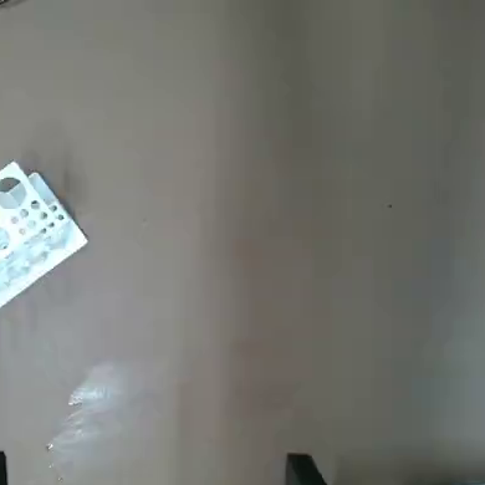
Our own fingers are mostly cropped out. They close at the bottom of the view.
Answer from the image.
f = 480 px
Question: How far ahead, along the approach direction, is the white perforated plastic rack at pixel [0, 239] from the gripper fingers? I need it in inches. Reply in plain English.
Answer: Measured along the approach axis, the fingertips are short of the white perforated plastic rack at pixel [0, 239] by 13.1 in.

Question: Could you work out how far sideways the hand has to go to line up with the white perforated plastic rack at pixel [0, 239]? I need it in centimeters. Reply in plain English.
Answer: The lateral offset of the white perforated plastic rack at pixel [0, 239] from the gripper fingertips is 17.1 cm to the left.

